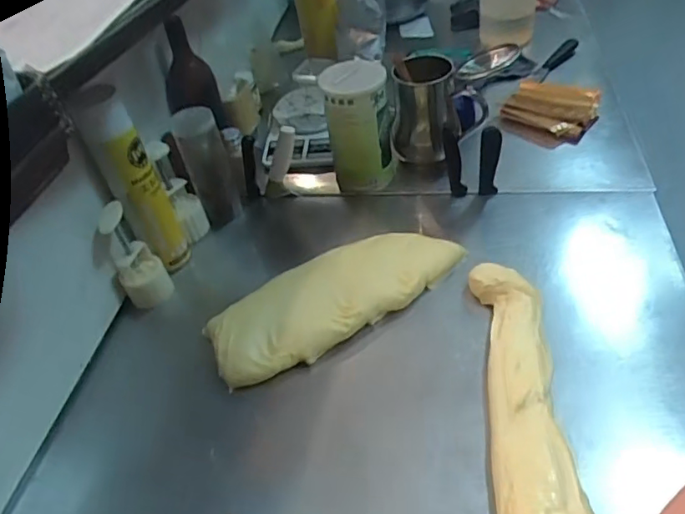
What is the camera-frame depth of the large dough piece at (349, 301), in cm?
75.1
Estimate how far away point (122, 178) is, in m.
0.706
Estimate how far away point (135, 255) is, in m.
0.726
